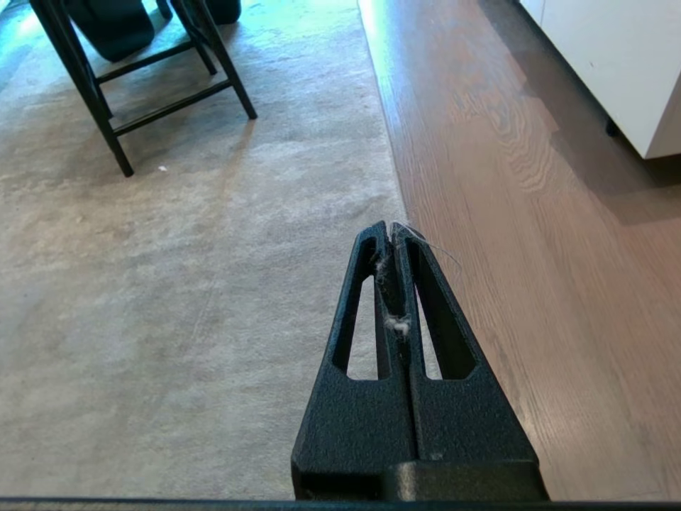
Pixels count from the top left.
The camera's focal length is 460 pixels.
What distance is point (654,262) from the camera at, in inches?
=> 34.2
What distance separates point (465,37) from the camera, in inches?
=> 59.6
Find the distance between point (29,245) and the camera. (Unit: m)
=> 1.225
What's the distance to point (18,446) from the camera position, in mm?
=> 869
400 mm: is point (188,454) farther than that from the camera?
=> yes
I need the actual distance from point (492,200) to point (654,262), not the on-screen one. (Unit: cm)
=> 33.9
